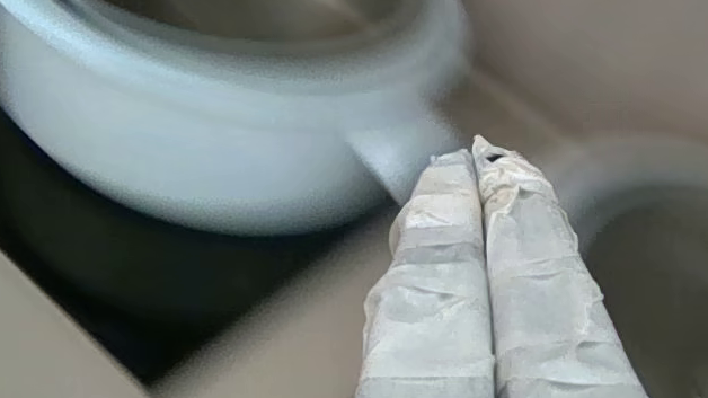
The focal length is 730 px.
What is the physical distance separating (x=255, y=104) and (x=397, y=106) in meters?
0.097

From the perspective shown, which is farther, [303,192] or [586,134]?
[586,134]

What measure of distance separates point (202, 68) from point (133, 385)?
179 mm

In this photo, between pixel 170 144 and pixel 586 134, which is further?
pixel 586 134

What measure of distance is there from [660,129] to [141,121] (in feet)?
1.398

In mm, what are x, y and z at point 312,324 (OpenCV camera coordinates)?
(-25, 79, 464)

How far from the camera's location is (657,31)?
0.583 m

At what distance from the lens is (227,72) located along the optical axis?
417 millimetres

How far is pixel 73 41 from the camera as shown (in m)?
0.410

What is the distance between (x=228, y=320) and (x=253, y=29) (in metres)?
0.285

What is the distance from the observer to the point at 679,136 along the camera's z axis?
1.978ft

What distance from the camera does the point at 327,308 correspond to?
0.475 m

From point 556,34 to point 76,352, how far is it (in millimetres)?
467

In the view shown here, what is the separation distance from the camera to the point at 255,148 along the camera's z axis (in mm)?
451

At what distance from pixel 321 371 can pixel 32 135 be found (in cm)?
24.3

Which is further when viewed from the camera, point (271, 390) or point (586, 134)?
point (586, 134)

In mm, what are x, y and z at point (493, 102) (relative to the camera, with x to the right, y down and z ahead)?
(134, -93, 689)

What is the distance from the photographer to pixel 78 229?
464 mm

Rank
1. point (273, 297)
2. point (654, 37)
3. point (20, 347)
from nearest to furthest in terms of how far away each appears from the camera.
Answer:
point (20, 347), point (273, 297), point (654, 37)

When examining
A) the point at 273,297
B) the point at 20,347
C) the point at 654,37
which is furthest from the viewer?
the point at 654,37

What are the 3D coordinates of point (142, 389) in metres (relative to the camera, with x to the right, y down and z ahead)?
(-0.115, 0.105, 0.411)

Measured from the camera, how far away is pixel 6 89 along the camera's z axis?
49.3cm

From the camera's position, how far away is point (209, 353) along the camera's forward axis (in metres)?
0.434
